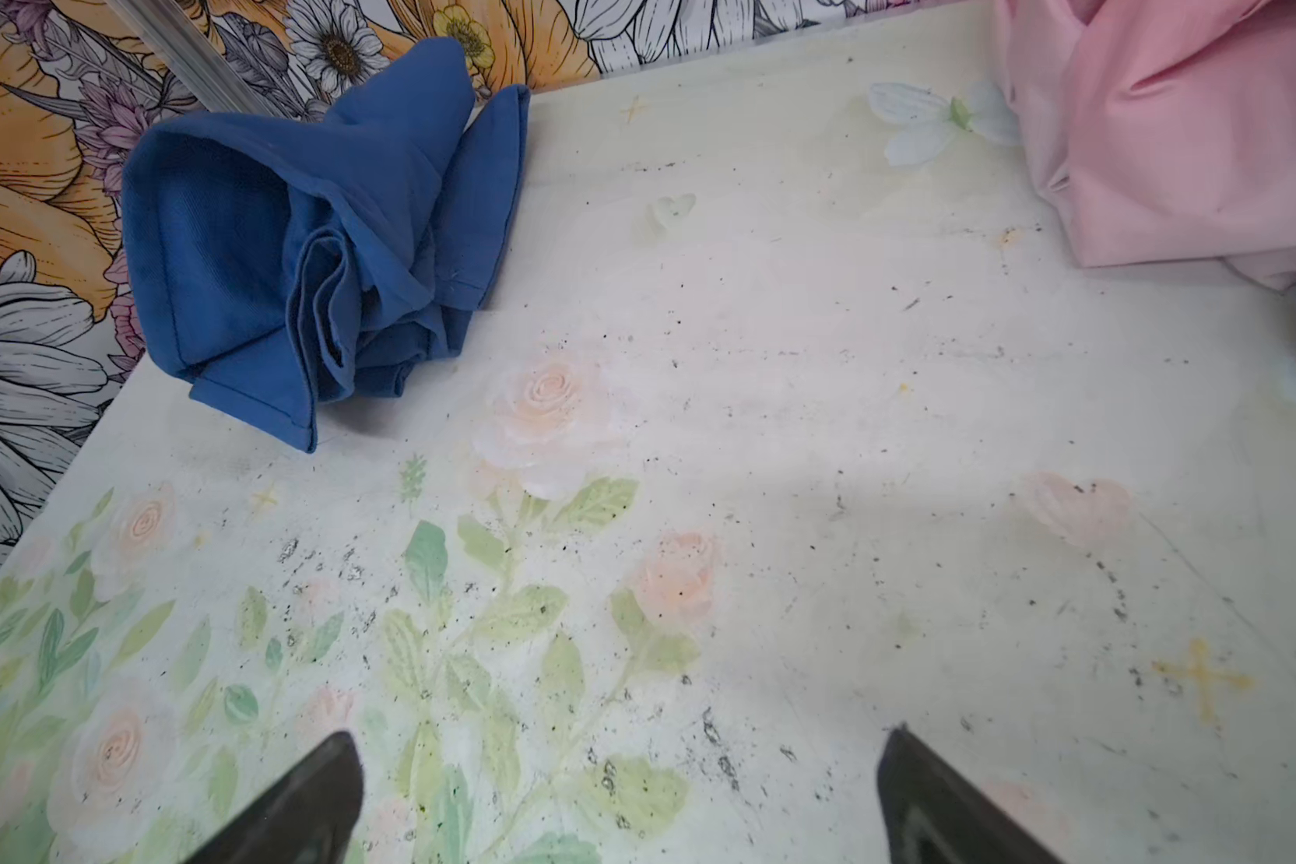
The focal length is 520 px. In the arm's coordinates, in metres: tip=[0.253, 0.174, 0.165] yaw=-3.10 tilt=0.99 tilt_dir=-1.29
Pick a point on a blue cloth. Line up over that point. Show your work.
Blue cloth: pixel (317, 241)
Spot straight below the gripper: (741, 754)
Offset right in the picture ~ -0.199 m
Offset up in the picture ~ 0.250 m
Picture right, in the arm's axes = (cos(yaw), sin(yaw)) = (cos(-3.10), sin(-3.10)) = (-0.999, -0.042)
Picture up, in the arm's axes = (-sin(yaw), cos(yaw)) = (0.042, -0.999)
Move = offset right * picture right + offset up * picture up = -0.199 * (-0.999, -0.042) + 0.250 * (0.042, -0.999) = (0.209, -0.241) m
Goal = tip + move = (0.253, 0.174) + (0.209, -0.241) = (0.462, -0.067) m
Length of the move = sqrt(0.209**2 + (-0.241)**2) = 0.319 m
Already lined up (within 0.02 m)? 0.319 >= 0.02, so no
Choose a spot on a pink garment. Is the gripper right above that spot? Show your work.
Pink garment: pixel (1189, 89)
Spot straight below the gripper: (741, 754)
Offset right in the picture ~ 0.195 m
Offset up in the picture ~ 0.198 m
Picture right, in the arm's axes = (cos(yaw), sin(yaw)) = (cos(-3.10), sin(-3.10)) = (-0.999, -0.042)
Picture up, in the arm's axes = (-sin(yaw), cos(yaw)) = (0.042, -0.999)
Move = offset right * picture right + offset up * picture up = 0.195 * (-0.999, -0.042) + 0.198 * (0.042, -0.999) = (-0.186, -0.206) m
Goal = tip + move = (0.253, 0.174) + (-0.186, -0.206) = (0.067, -0.032) m
Length of the move = sqrt((-0.186)**2 + (-0.206)**2) = 0.278 m
Lined up (within 0.02 m)? 0.278 >= 0.02, so no
